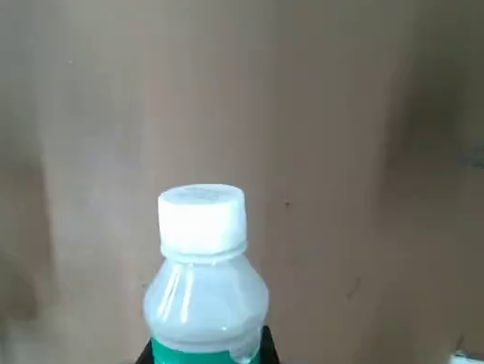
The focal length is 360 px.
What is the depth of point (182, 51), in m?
0.282
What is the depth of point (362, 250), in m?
0.309
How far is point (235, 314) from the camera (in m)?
0.111
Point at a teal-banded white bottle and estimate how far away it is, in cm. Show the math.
Location: (206, 305)
Opposite edges: (144, 310), (266, 310)
Apparent span = 266 - 144 = 122 px
Actual span ≈ 4.0 cm
Depth = focal length * actual span / apparent span = 360 * 4.0 / 122 = 11.8 cm
